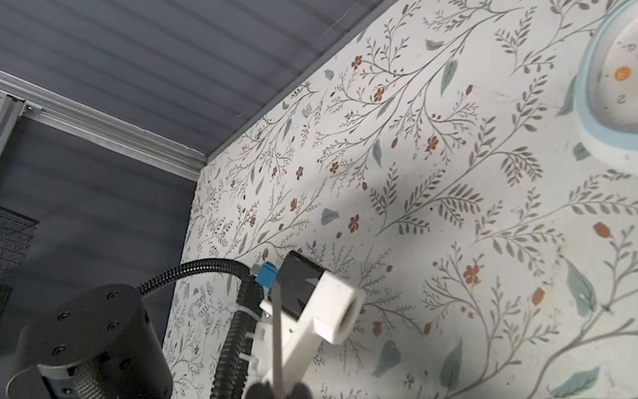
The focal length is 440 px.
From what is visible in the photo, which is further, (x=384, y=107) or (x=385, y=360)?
(x=384, y=107)

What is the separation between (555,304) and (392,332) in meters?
0.129

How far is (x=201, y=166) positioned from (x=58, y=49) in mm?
361

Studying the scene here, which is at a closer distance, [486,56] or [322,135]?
[486,56]

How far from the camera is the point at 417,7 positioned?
45.7cm

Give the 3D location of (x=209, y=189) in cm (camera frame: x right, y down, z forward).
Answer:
(-21.4, -2.1, 82.7)

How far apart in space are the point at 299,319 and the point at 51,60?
70.2cm

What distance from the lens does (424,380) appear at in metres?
0.331

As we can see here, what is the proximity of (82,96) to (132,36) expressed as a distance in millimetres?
228

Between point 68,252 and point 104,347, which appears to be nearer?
point 104,347

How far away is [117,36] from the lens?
0.638 meters

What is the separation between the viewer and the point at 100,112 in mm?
831

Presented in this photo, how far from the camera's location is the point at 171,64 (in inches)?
27.10

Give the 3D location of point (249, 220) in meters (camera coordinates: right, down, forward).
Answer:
(-0.106, 0.027, 0.642)

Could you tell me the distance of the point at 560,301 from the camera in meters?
0.271

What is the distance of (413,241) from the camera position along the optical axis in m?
0.375

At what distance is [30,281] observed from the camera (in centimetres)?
72.6

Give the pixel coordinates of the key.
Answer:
(273, 346)
